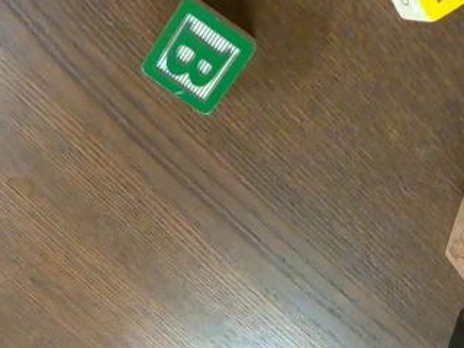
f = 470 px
* **estimated width of the wooden block at pixel (203, 50):** 3.0 cm.
